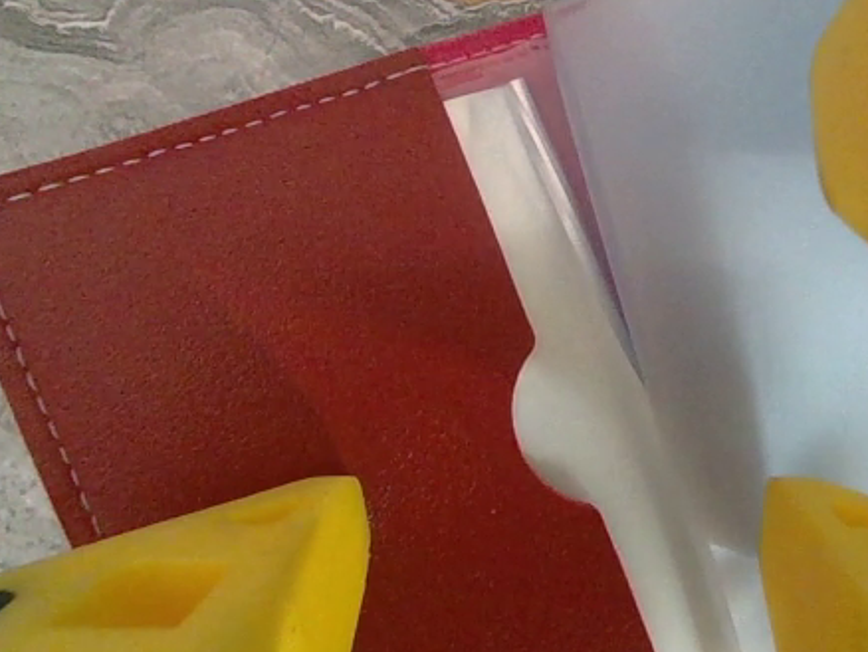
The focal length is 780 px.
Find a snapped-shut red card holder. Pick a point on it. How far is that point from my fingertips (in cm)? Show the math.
Where the fingertips would meet: pixel (561, 521), depth ≈ 9.3 cm
Snapped-shut red card holder: pixel (234, 302), depth ≈ 9.4 cm
Ahead = object depth - fingertip depth = 9.4 - 9.3 = 0.1 cm
Right of the fingertips ≈ -3.9 cm
Down from the fingertips ≈ -2.6 cm
Total distance = sqrt(ahead^2 + right^2 + down^2) = sqrt(0.1^2 + (-3.9)^2 + (-2.6)^2) = 4.7 cm
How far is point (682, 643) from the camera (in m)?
0.10
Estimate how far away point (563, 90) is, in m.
0.10
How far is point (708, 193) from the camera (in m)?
0.10
